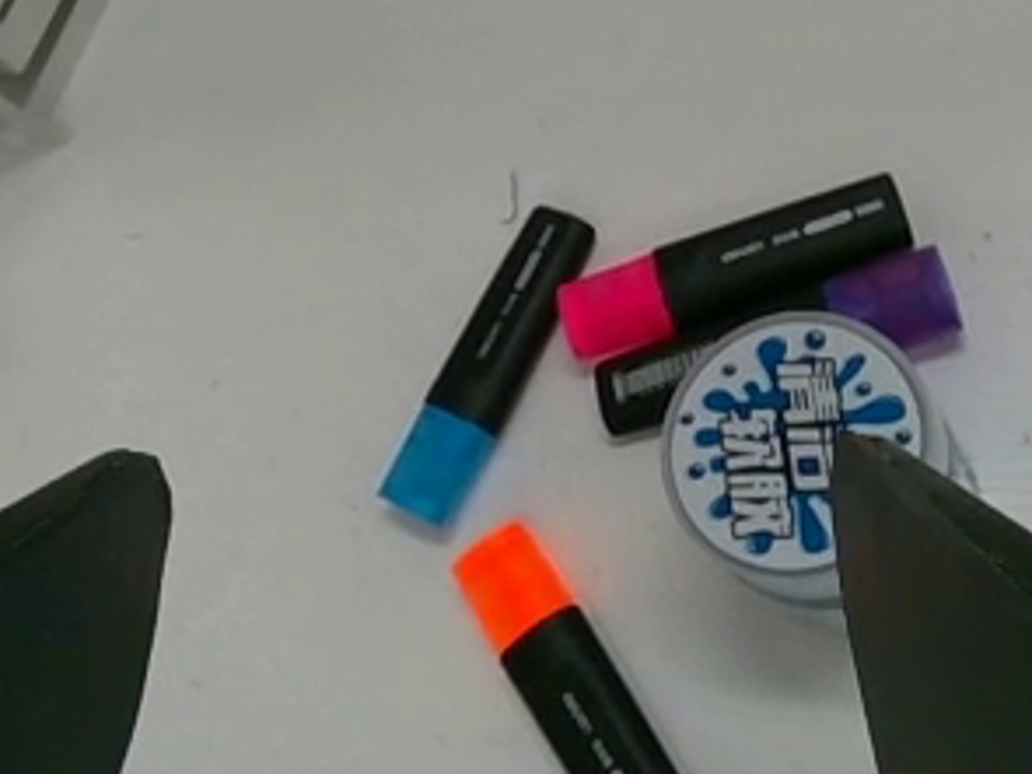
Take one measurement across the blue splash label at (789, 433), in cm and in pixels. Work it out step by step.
Real span ~ 6.0 cm
Edges: (704, 538), (870, 334)
Apparent span = sqrt((870 - 704)**2 + (538 - 334)**2) = 263 px
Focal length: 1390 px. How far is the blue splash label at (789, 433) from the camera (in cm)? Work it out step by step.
Depth = focal length * real span / apparent span = 1390 * 6.0 / 263 = 31.7 cm
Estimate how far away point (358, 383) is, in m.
0.46
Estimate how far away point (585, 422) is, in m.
0.42
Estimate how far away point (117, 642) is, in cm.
13.1
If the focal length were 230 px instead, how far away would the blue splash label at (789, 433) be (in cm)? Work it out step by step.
Depth = focal length * real span / apparent span = 230 * 6.0 / 263 = 5.2 cm
